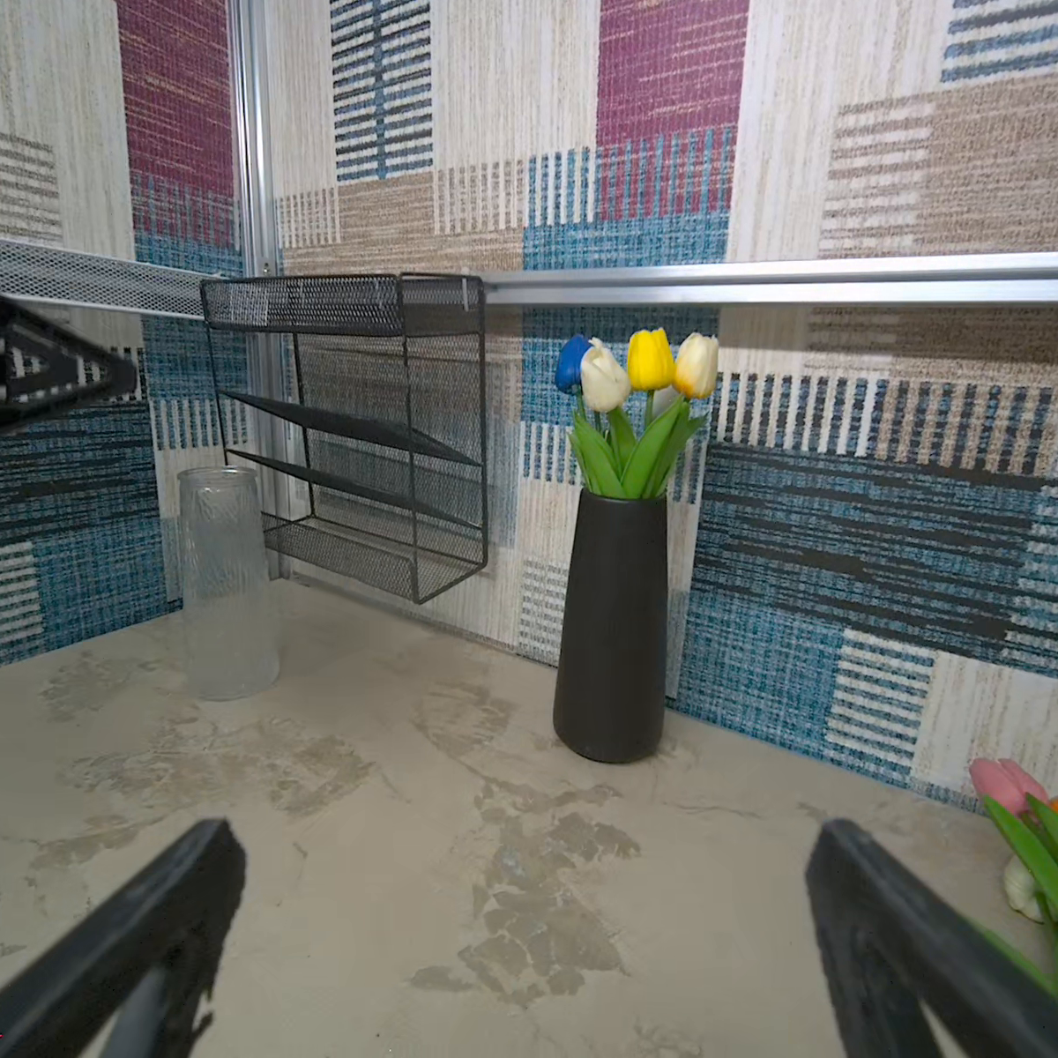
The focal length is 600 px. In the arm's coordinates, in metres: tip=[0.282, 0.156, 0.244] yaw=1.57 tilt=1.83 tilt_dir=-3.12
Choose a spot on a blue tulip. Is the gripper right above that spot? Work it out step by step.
Blue tulip: at (566, 361)
Where the gripper would land: below the picture
Error right in the picture ≈ 0.031 m
Error up in the picture ≈ 0.388 m
Picture right, in the arm's axes = (cos(yaw), sin(yaw)) = (cos(1.57), sin(1.57)) = (0.001, 1.000)
Picture up, in the arm's axes = (-sin(yaw), cos(yaw)) = (-1.000, 0.001)
Move = error right × picture right + error up × picture up = 0.031 × (0.001, 1.000) + 0.388 × (-1.000, 0.001) = (-0.388, 0.031) m
New position = tip + move = (0.282, 0.156) + (-0.388, 0.031) = (-0.106, 0.187) m
Length of the move = √((-0.388)² + 0.031²) = 0.389 m
Lined up (within 0.02 m)? 0.389 ≥ 0.02, so no
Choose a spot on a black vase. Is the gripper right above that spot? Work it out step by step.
Black vase: at (607, 707)
Where the gripper would land: below the picture
Error right in the picture ≈ 0.081 m
Error up in the picture ≈ 0.371 m
Picture right, in the arm's axes = (cos(yaw), sin(yaw)) = (cos(1.57), sin(1.57)) = (0.001, 1.000)
Picture up, in the arm's axes = (-sin(yaw), cos(yaw)) = (-1.000, 0.001)
Move = error right × picture right + error up × picture up = 0.081 × (0.001, 1.000) + 0.371 × (-1.000, 0.001) = (-0.371, 0.081) m
New position = tip + move = (0.282, 0.156) + (-0.371, 0.081) = (-0.089, 0.237) m
Length of the move = √((-0.371)² + 0.081²) = 0.380 m
Lined up (within 0.02 m)? 0.380 ≥ 0.02, so no
